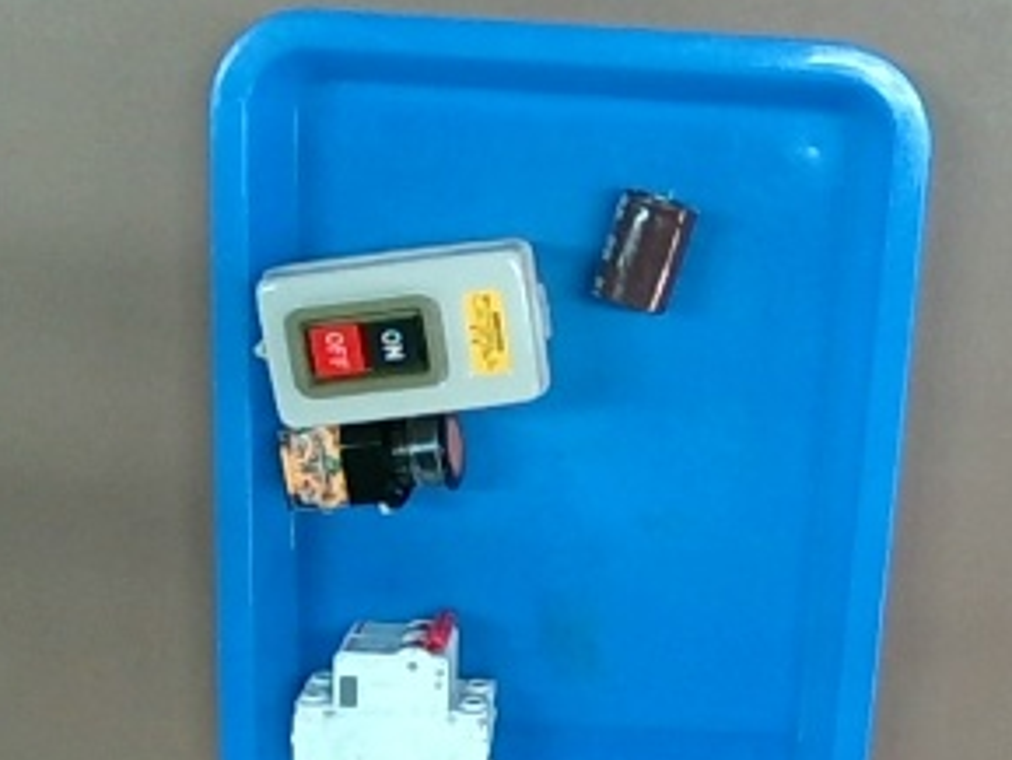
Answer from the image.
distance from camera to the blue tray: 22.2 inches
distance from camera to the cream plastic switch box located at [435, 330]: 19.2 inches
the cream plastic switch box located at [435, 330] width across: 2.3 inches
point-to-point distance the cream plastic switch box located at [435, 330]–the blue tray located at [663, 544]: 5.5 inches
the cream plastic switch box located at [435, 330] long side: 4.1 inches
